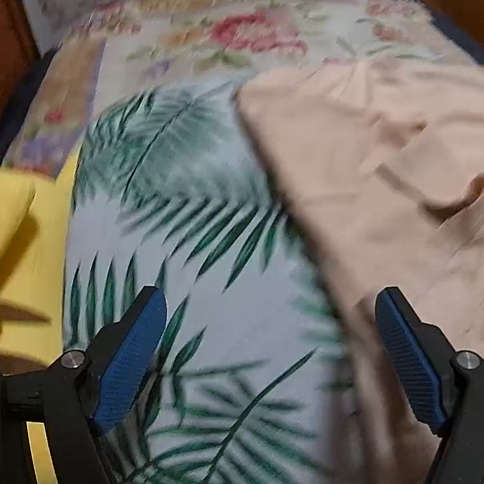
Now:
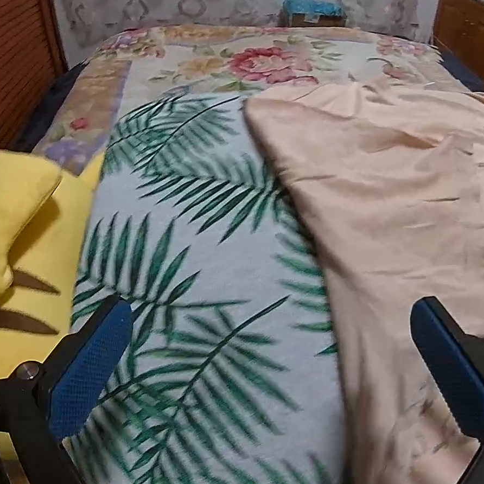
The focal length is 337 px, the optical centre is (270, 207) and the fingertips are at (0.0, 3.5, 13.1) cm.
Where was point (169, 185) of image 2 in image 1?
[156, 212]
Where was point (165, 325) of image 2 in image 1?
[174, 399]
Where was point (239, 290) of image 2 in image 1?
[254, 347]
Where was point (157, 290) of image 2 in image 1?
[159, 357]
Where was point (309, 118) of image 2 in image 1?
[314, 111]
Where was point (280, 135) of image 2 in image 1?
[282, 136]
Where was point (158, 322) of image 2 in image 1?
[166, 395]
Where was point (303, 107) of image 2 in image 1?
[306, 97]
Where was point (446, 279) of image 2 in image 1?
[483, 308]
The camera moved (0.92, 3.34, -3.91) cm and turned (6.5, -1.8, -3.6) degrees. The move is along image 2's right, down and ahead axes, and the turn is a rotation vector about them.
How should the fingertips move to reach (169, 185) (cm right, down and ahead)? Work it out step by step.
Same point in image 1: (156, 212)
Lens distortion: small
With the camera's turn undone = (156, 212) rotated by (-6.5, 1.8, 3.6) degrees = (166, 243)
Parallax in y = 243 - 185 = 58 px
Pixels from centre = 243 - 207 = 36 px
Depth = (focal length · move down - pixels from centre · move ahead) / parallax = (337 · 3.34 - 36 · (-3.91)) / 58 = (1125.58 - (-140.76)) / 58 = 1266.34 / 58 = 21.8 cm
Right of the camera ≈ -6.8 cm
Down from the camera ≈ -1.5 cm
From the fingertips = (right, down, depth) - fingertips = (-6.8, -1.5, 21.8) - (0.0, 3.5, 13.1) = (-6.8, -5.0, 8.7) cm
Between the fingers? no
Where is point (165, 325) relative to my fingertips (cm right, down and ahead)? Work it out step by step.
Same point in image 1: (174, 399)
Lens distortion: too large to triangulate
Estimated depth ≈ 15.1 cm
Right of the camera ≈ -5.1 cm
Down from the camera ≈ 5.8 cm
From the fingertips = (right, down, depth) - fingertips = (-5.1, 5.8, 15.1) - (0.0, 3.5, 13.1) = (-5.1, 2.3, 2.0) cm
Between the fingers? no
